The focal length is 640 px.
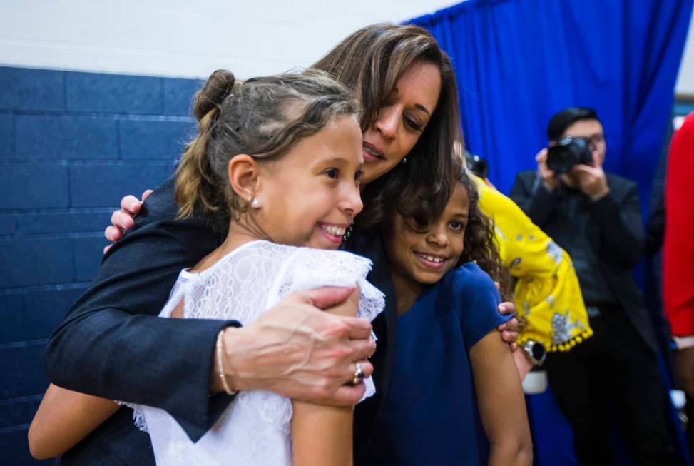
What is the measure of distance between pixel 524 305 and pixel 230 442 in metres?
1.55

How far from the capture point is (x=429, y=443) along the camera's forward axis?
1100 millimetres

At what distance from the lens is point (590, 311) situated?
2.53 m

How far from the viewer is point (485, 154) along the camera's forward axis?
2988 millimetres

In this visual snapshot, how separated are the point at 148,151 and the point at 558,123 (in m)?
1.66

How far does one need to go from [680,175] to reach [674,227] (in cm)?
12

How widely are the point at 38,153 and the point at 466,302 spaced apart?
1.96 meters

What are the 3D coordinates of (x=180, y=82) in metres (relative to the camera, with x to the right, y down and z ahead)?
(-0.71, -0.65, 2.76)

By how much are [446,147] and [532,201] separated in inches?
57.1

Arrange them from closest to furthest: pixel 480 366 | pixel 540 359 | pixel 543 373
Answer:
1. pixel 480 366
2. pixel 540 359
3. pixel 543 373

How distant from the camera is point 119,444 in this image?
895mm

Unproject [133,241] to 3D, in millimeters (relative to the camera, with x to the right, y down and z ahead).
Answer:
(-299, 12, 902)

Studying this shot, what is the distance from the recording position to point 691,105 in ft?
13.8

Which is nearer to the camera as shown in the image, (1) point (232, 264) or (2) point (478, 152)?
(1) point (232, 264)

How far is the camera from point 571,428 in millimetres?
2752

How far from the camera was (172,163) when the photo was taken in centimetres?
267

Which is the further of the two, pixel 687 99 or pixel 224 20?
pixel 687 99

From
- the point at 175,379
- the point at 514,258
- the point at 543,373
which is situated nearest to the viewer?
the point at 175,379

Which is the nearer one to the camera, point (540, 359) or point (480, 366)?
point (480, 366)

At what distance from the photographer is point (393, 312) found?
105 cm

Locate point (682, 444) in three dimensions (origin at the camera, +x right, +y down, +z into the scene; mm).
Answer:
(1322, 833, 2535)

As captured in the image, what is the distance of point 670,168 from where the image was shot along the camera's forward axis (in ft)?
4.81

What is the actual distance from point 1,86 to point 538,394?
8.72 feet
